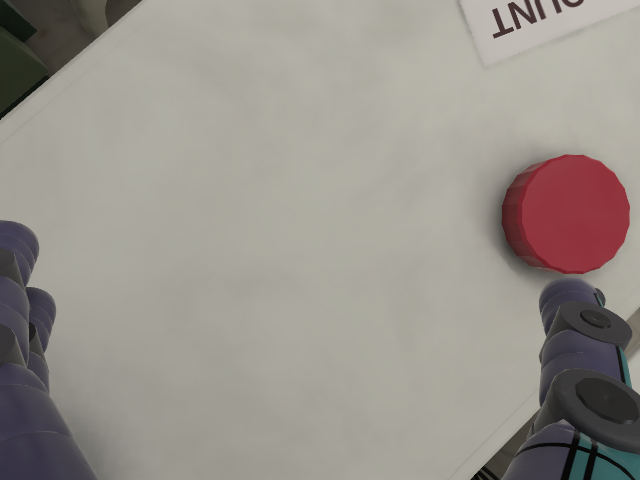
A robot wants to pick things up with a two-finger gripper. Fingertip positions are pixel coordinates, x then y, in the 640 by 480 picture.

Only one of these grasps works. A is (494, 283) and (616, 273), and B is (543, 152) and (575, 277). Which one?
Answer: B

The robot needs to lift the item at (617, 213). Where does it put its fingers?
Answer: [[552, 150], [564, 279]]

